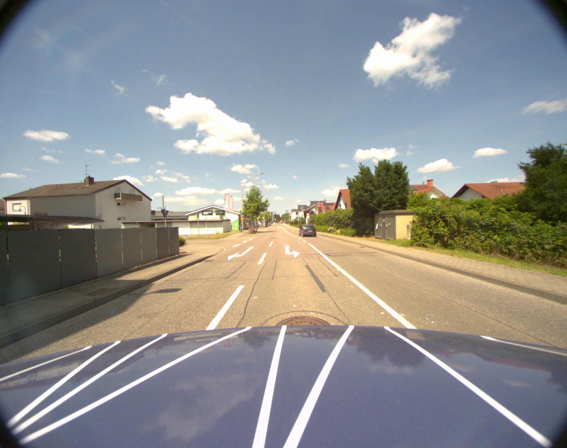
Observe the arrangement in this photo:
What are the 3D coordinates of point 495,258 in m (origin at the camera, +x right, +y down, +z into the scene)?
(9.80, 1.47, 9.25)

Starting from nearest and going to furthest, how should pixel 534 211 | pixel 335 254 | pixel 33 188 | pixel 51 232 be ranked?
1. pixel 335 254
2. pixel 534 211
3. pixel 51 232
4. pixel 33 188

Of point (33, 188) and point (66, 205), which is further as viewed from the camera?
point (33, 188)

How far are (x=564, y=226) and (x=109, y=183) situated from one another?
54.3 meters

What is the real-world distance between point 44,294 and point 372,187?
17.5 meters

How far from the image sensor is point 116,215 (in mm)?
36436

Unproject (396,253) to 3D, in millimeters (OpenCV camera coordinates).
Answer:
(5367, 1320, 9580)

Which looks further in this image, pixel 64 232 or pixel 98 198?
pixel 98 198

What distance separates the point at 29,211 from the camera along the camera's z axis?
3612 cm

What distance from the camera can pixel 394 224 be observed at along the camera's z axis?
44.8 feet

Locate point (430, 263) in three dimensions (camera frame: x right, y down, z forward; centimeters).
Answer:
(531, 134, 724)

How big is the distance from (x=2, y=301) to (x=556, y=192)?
21008 mm

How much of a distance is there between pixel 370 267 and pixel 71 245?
906cm

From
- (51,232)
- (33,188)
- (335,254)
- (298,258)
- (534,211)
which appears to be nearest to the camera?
(298,258)

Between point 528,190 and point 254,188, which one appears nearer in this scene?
point 528,190

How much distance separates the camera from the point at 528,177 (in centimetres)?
1174

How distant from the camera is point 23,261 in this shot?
164 inches

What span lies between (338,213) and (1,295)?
24.4 meters

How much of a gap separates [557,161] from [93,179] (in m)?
58.8

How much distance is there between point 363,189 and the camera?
15806 millimetres

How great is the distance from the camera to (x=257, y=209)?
115ft

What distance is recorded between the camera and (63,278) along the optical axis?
490 centimetres

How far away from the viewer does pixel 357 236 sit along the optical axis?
19.2m
